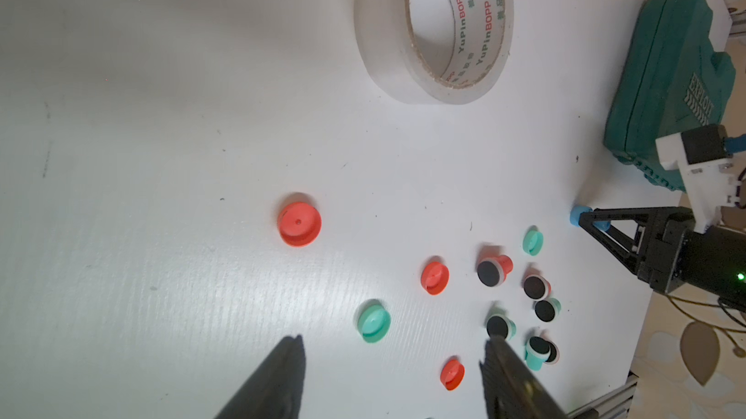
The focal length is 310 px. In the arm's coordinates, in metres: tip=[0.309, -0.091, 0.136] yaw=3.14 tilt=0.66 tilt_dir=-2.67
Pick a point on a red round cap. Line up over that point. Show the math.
Red round cap: pixel (299, 221)
Where the gripper would land: (286, 235)
Error right in the image ~ 0.008 m
Error up in the image ~ 0.007 m
Image right, in the arm's axes = (cos(yaw), sin(yaw)) = (cos(3.14), sin(3.14)) = (-1.000, 0.002)
Image up, in the arm's axes = (-sin(yaw), cos(yaw)) = (-0.002, -1.000)
Move = error right * image right + error up * image up = 0.008 * (-1.000, 0.002) + 0.007 * (-0.002, -1.000) = (-0.008, -0.007) m
Goal = tip + move = (0.309, -0.091) + (-0.008, -0.007) = (0.301, -0.098) m
Distance to move = sqrt((-0.008)**2 + (-0.007)**2) = 0.011 m
Already lined up (within 0.02 m)? 0.011 < 0.02, so yes
